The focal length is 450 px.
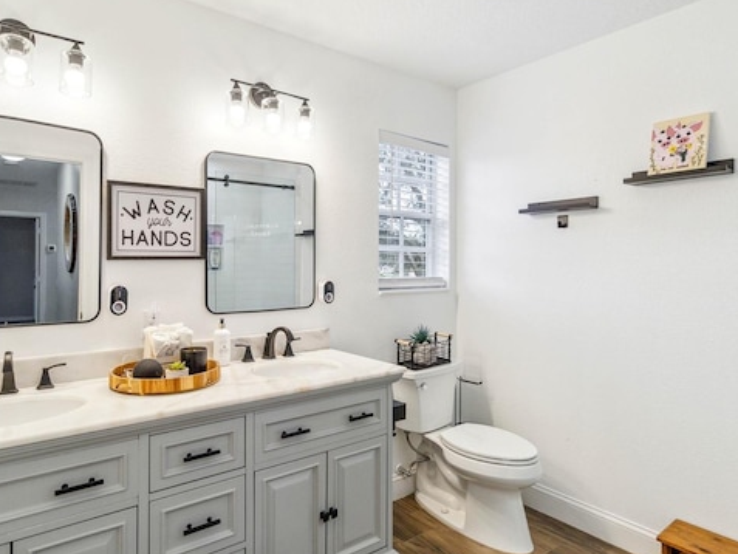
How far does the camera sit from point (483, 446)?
2305mm

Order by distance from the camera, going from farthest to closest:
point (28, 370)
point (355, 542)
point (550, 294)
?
point (550, 294)
point (355, 542)
point (28, 370)

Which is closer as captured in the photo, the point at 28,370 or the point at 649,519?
the point at 28,370

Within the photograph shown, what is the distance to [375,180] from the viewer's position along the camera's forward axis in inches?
103

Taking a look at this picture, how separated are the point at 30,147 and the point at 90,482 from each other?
46.5 inches

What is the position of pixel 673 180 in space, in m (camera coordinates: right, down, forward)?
(1.35, -0.43, 2.17)

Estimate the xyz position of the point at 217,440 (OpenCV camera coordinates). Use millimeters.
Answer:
(-499, 534, 1437)

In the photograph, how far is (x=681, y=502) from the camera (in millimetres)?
2176

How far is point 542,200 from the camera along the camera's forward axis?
268 cm

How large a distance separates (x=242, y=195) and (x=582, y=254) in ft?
5.86

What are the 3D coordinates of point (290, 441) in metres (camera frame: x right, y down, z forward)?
(-0.29, 0.60, 1.62)

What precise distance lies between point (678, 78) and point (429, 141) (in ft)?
4.06

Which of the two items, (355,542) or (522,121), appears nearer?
(355,542)

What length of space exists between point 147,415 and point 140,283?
2.31 feet

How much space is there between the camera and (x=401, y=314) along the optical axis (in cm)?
275

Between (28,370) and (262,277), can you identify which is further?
(262,277)

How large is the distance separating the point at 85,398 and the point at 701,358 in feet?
8.16

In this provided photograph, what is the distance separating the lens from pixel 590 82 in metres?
2.48

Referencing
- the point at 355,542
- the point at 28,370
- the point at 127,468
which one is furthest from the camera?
the point at 355,542

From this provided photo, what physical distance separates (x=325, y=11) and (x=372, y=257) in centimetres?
124

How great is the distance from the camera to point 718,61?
2083mm

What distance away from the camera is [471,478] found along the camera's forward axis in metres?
2.27

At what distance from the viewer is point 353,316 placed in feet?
8.27
